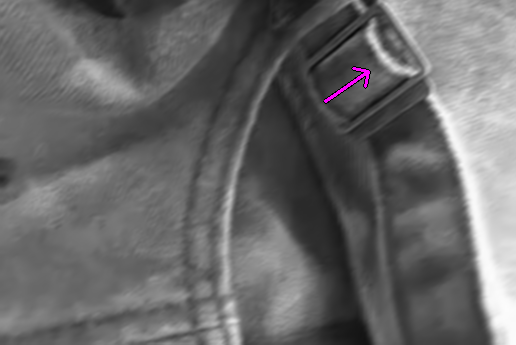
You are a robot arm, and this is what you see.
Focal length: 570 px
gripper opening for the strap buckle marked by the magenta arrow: 2 cm.
